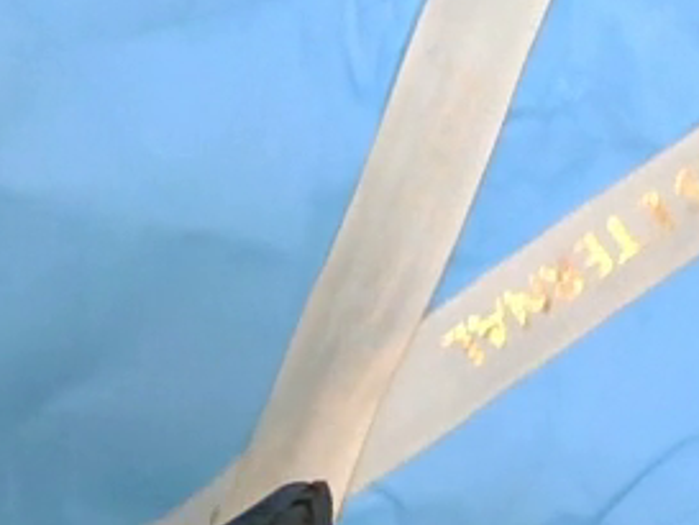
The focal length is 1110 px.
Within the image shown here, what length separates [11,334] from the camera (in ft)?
0.75

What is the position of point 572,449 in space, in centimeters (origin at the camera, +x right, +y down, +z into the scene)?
(5.2, 4.3, 25.0)

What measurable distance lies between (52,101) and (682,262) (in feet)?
0.45

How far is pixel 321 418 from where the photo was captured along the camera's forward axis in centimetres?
24.0

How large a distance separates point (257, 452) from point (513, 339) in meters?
0.06

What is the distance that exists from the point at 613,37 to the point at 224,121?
8.8cm

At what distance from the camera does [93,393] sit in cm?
23.5

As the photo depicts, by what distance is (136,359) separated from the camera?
234mm

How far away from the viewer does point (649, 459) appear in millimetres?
250

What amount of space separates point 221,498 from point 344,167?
7.4cm

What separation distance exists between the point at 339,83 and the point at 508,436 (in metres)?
0.09

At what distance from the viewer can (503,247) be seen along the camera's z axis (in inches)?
9.69

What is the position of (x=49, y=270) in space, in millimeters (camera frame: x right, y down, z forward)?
(-56, 2, 226)

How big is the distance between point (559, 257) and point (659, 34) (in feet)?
0.18

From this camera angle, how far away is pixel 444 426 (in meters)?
0.25

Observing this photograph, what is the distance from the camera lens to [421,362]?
244mm

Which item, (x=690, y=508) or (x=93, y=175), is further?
(x=690, y=508)

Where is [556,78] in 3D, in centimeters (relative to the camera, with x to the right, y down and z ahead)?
(4.6, -4.0, 24.5)

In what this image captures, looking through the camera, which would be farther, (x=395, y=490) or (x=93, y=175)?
(x=395, y=490)

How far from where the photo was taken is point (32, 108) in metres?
0.22
